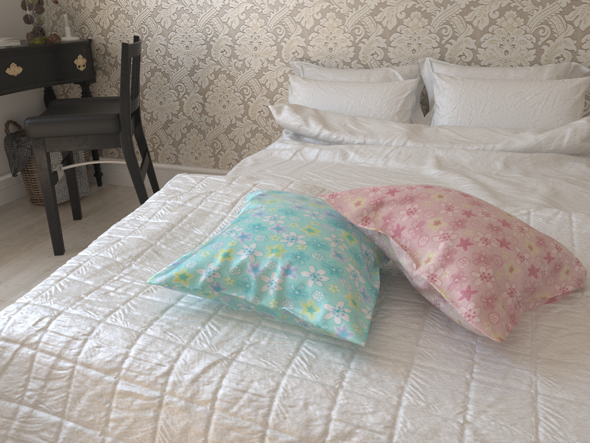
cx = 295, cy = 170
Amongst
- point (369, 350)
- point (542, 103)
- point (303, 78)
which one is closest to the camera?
point (369, 350)

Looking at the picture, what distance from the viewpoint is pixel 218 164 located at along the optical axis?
269 centimetres

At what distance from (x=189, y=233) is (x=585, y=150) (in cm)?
128

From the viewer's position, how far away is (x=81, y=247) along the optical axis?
2.20 m

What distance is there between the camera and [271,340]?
781 millimetres

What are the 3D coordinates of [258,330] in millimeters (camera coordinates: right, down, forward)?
(-58, 253, 804)

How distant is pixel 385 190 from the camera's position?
0.91m

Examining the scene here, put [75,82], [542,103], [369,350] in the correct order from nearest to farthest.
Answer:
[369,350], [542,103], [75,82]

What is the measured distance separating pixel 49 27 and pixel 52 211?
1.02 m

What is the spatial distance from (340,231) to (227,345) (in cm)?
26

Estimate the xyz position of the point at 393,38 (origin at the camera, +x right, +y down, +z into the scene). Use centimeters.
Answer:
(43, -57, 221)

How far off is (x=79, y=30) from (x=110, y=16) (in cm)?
22

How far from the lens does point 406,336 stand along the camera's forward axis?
782mm

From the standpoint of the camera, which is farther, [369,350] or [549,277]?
[549,277]

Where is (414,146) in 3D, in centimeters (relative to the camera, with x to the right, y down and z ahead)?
(41, -8, 173)

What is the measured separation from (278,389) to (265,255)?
8.1 inches

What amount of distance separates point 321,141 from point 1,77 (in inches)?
55.8

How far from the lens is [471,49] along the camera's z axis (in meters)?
2.12

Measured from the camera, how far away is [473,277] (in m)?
0.75

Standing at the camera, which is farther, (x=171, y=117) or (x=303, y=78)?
(x=171, y=117)

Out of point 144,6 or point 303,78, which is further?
point 144,6

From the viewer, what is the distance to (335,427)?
0.65 m

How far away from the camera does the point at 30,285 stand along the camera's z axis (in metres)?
1.91
